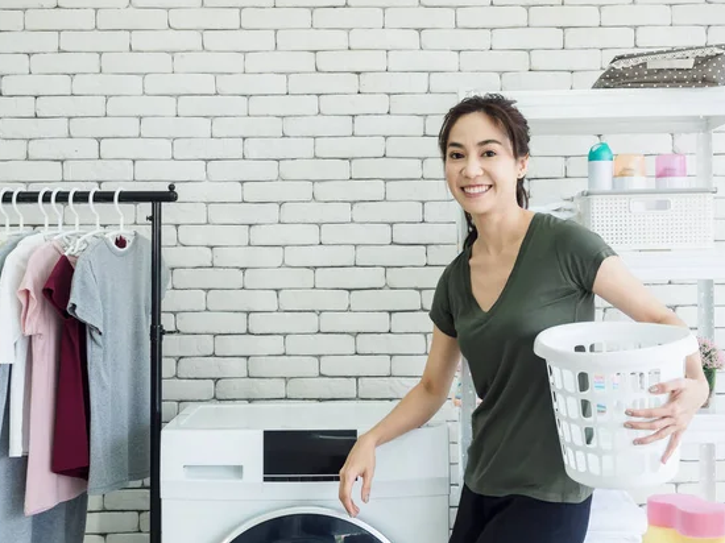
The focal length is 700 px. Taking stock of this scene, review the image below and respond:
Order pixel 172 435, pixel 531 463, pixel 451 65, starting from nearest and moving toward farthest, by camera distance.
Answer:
pixel 531 463 → pixel 172 435 → pixel 451 65

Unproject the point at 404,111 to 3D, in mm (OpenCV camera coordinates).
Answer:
(148, -569, 2498)

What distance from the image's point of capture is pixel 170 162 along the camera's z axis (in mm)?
2525

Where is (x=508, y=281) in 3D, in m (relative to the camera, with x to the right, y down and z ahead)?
(0.32, 0.02, 1.54)

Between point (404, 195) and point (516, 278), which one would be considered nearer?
point (516, 278)

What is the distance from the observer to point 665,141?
2458 mm

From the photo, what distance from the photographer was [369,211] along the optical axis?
2511 mm

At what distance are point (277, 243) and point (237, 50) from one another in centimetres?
70

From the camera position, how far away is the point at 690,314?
2.47 m

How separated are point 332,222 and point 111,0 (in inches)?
43.8

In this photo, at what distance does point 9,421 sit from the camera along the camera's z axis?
1882 millimetres

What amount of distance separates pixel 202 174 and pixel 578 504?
1.68m

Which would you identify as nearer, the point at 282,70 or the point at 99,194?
the point at 99,194

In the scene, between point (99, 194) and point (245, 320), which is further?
point (245, 320)

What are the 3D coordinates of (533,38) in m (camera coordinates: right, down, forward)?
(0.60, -0.82, 2.47)

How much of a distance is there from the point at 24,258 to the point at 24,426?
449mm

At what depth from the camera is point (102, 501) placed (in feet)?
8.33

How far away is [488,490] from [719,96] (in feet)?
3.97

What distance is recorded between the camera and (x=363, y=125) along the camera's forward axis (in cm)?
250

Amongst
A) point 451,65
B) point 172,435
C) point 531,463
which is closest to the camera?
point 531,463

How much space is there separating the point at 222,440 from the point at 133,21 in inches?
60.3

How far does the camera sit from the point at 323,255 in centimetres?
252

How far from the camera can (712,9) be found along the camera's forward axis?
8.04 ft
